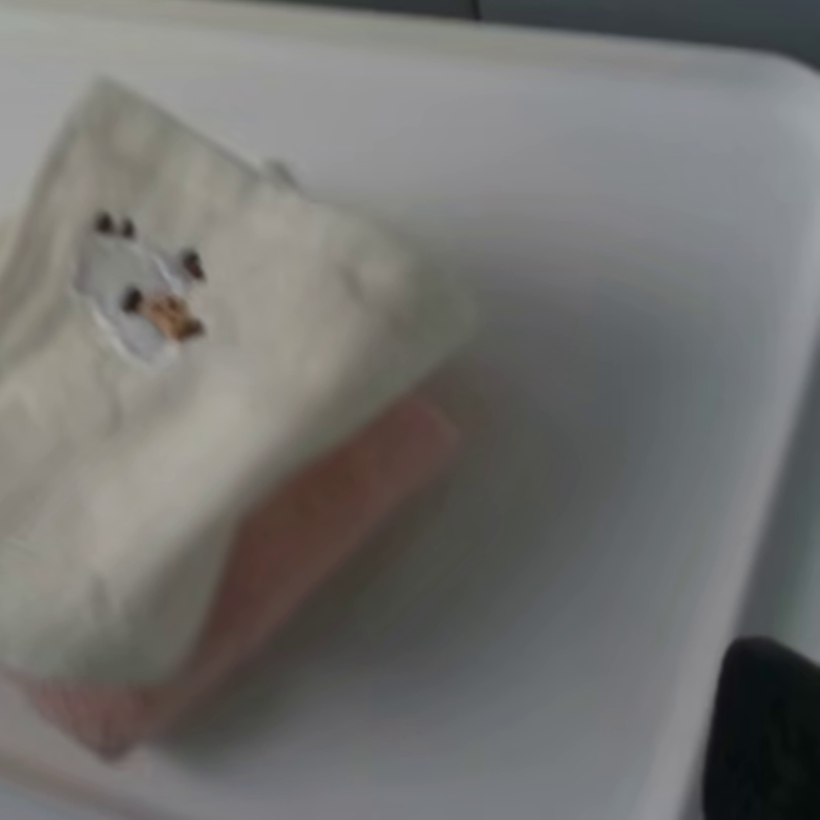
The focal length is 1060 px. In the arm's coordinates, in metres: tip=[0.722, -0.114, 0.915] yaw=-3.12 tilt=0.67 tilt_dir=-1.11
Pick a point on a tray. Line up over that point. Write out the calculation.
Tray: at (514, 663)
Spot straight below the gripper: (468, 640)
Offset right in the picture ~ 0.013 m
Offset up in the picture ~ -0.006 m
Picture right, in the arm's axes = (cos(yaw), sin(yaw)) = (cos(-3.12), sin(-3.12)) = (-1.000, -0.022)
Picture up, in the arm's axes = (-sin(yaw), cos(yaw)) = (0.022, -1.000)
Move = offset right * picture right + offset up * picture up = 0.013 * (-1.000, -0.022) + (-0.006) * (0.022, -1.000) = (-0.013, 0.006) m
New position = tip + move = (0.722, -0.114) + (-0.013, 0.006) = (0.709, -0.108) m
Length of the move = sqrt((-0.013)**2 + 0.006**2) = 0.014 m
Lined up before the move (within 0.02 m)? 0.014 < 0.02, so yes
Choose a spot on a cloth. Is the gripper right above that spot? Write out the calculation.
Cloth: at (102, 523)
Spot straight below the gripper: (468, 640)
Offset right in the picture ~ -0.077 m
Offset up in the picture ~ 0.029 m
Picture right, in the arm's axes = (cos(yaw), sin(yaw)) = (cos(-3.12), sin(-3.12)) = (-1.000, -0.022)
Picture up, in the arm's axes = (-sin(yaw), cos(yaw)) = (0.022, -1.000)
Move = offset right * picture right + offset up * picture up = -0.077 * (-1.000, -0.022) + 0.029 * (0.022, -1.000) = (0.078, -0.027) m
New position = tip + move = (0.722, -0.114) + (0.078, -0.027) = (0.800, -0.141) m
Length of the move = sqrt(0.078**2 + (-0.027)**2) = 0.083 m
Lined up (within 0.02 m)? 0.083 >= 0.02, so no
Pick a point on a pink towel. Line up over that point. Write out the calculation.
Pink towel: at (307, 530)
Spot straight below the gripper: (468, 640)
Offset right in the picture ~ -0.036 m
Offset up in the picture ~ 0.029 m
Picture right, in the arm's axes = (cos(yaw), sin(yaw)) = (cos(-3.12), sin(-3.12)) = (-1.000, -0.022)
Picture up, in the arm's axes = (-sin(yaw), cos(yaw)) = (0.022, -1.000)
Move = offset right * picture right + offset up * picture up = -0.036 * (-1.000, -0.022) + 0.029 * (0.022, -1.000) = (0.037, -0.028) m
New position = tip + move = (0.722, -0.114) + (0.037, -0.028) = (0.759, -0.142) m
Length of the move = sqrt(0.037**2 + (-0.028)**2) = 0.046 m
Lined up before the move (within 0.02 m)? 0.046 >= 0.02, so no
